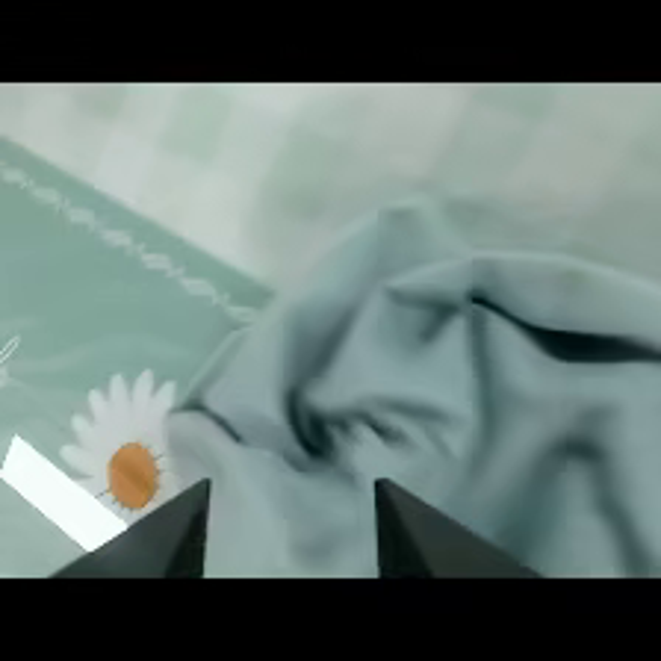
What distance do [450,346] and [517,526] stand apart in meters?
0.086

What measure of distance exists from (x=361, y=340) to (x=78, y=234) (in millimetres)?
217

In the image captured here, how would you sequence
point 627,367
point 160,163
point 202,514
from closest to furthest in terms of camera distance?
1. point 202,514
2. point 627,367
3. point 160,163

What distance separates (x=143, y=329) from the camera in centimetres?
41.0

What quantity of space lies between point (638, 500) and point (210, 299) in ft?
0.771

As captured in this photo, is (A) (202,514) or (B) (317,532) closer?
(A) (202,514)

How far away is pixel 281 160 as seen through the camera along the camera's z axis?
1.194ft

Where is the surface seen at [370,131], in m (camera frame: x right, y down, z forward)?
(0.042, -0.119, 0.340)

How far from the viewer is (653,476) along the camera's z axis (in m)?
0.272

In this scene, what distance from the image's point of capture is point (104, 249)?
0.428 metres

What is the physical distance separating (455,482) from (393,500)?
14.5cm

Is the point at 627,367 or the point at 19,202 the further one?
the point at 19,202

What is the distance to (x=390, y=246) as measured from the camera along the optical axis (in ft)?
1.075

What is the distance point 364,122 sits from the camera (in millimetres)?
341

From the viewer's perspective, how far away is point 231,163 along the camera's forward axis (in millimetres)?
380

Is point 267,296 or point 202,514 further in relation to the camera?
point 267,296

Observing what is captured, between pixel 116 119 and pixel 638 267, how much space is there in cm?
31.2

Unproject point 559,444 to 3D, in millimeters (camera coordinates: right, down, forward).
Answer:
(118, 33, 293)

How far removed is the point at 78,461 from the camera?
43.6 cm

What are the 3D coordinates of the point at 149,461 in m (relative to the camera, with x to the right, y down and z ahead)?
(-0.083, 0.057, 0.407)

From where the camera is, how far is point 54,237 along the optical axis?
1.478ft

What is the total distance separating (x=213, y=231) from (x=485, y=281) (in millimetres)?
160

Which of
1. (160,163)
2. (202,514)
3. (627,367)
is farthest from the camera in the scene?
(160,163)
